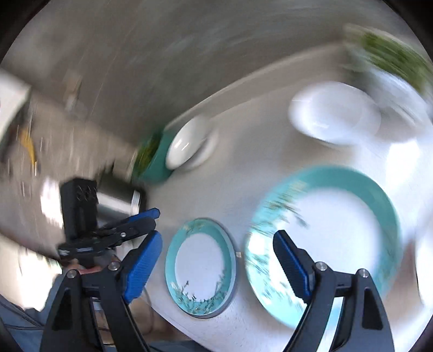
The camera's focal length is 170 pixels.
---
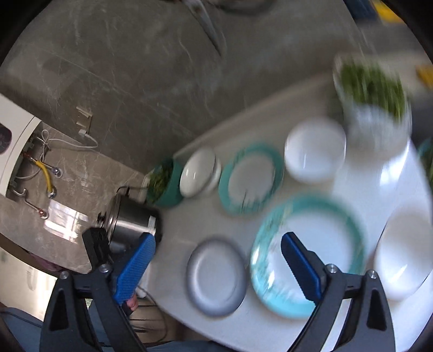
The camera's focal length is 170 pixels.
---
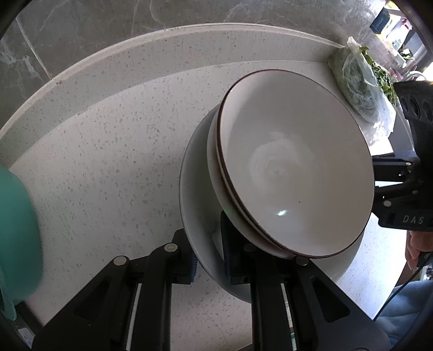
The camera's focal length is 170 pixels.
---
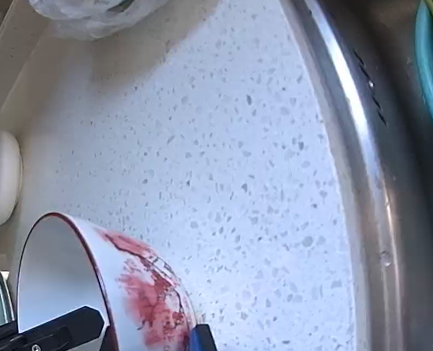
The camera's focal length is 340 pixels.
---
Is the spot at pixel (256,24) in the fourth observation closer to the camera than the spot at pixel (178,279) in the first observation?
yes

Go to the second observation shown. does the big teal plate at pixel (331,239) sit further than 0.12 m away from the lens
yes

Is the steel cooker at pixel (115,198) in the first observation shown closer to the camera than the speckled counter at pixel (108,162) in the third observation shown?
no

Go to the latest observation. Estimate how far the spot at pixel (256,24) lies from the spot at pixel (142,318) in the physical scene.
0.125 m

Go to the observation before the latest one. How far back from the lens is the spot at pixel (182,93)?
0.193 m

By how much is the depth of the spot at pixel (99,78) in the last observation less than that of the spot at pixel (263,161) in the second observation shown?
0.143 m

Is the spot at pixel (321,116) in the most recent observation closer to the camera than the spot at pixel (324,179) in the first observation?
yes

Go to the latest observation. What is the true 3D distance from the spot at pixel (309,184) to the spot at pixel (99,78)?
0.186 m

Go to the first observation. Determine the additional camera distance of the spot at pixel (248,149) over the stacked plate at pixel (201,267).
0.052 m

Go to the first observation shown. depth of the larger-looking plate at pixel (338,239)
0.138 m

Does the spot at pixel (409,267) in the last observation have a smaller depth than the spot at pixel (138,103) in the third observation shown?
yes

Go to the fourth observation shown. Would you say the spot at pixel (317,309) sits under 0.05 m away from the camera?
no

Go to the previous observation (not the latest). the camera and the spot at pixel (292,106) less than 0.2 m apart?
yes

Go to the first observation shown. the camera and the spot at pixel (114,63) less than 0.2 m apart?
no

